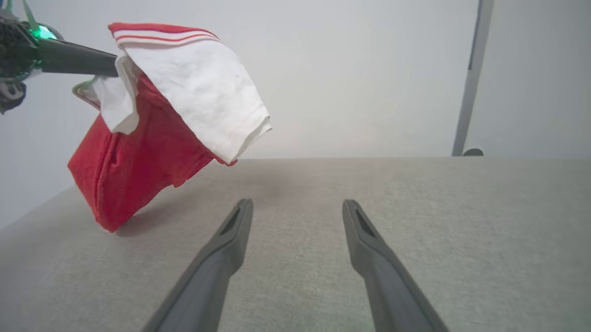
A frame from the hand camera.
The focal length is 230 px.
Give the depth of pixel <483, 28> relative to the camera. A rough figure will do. 40 centimetres
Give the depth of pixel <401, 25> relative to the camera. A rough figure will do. 42 centimetres
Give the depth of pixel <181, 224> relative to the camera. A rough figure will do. 28 centimetres
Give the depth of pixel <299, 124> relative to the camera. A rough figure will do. 57 centimetres
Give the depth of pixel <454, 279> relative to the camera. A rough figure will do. 17 centimetres
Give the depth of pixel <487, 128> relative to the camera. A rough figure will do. 50 centimetres
